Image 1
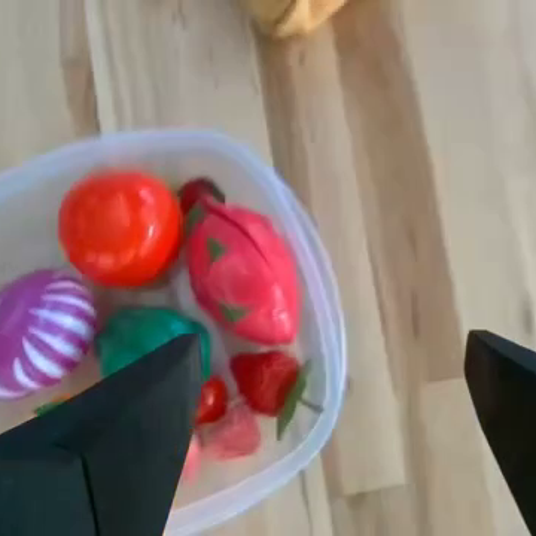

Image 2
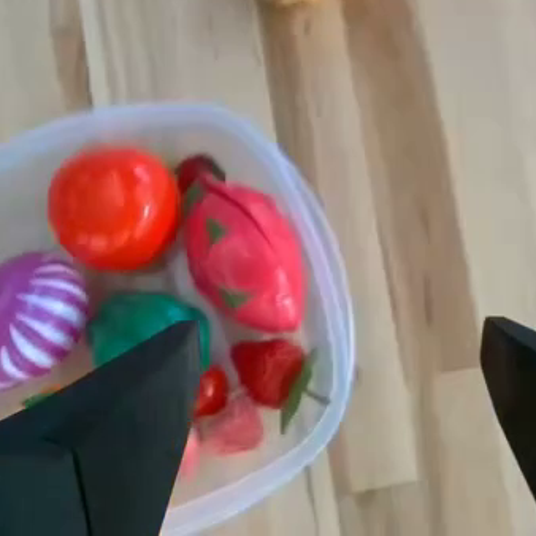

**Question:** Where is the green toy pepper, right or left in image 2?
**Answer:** left

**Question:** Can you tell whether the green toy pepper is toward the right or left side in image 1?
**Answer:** left

